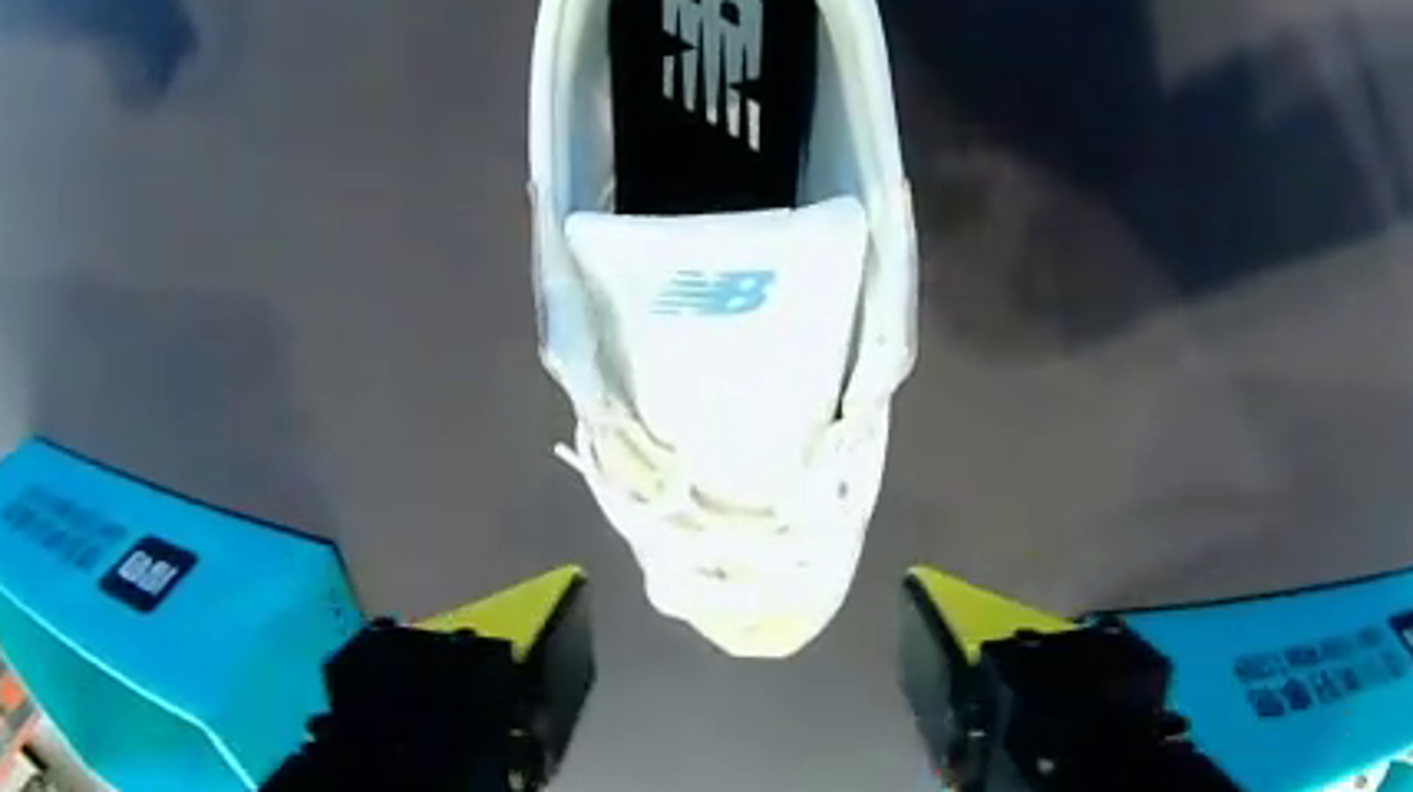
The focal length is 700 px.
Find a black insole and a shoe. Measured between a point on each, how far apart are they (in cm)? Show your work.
Black insole: pixel (714, 21), depth ≈ 18.9 cm
Shoe: pixel (714, 153), depth ≈ 20.5 cm
Offset across the image ≈ 3.6 cm
Depth offset = 20.5 - 18.9 = 1.6 cm
Total distance = √(offset across the image² + depth offset²) = √(3.6² + 1.6²) = 3.9 cm
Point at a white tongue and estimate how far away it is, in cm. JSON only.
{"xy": [731, 311], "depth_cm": 15.6}
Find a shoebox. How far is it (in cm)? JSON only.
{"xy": [216, 688], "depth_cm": 21.4}
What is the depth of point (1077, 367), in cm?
26.6
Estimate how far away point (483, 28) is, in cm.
23.1
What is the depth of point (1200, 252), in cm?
24.5
